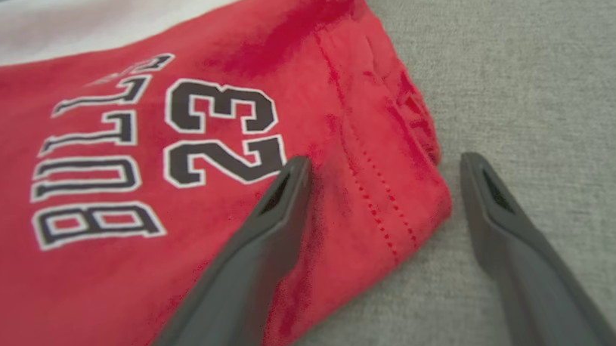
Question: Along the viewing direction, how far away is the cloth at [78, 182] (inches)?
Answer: 4.0in

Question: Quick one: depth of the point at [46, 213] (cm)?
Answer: 9.8cm

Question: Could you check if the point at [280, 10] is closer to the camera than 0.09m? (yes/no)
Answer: No

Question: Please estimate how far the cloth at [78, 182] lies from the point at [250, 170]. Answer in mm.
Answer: 41mm

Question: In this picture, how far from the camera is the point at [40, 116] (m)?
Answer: 0.117m

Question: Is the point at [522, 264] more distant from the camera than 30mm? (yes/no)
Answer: Yes

